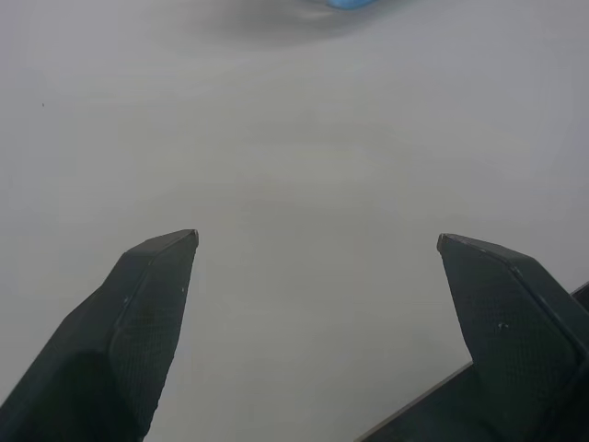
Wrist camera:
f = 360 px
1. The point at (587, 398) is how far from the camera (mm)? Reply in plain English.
About 54 mm.
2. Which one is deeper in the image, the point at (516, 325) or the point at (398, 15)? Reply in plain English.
The point at (398, 15) is the farther one.
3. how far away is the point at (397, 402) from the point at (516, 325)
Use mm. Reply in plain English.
Just about 72 mm.
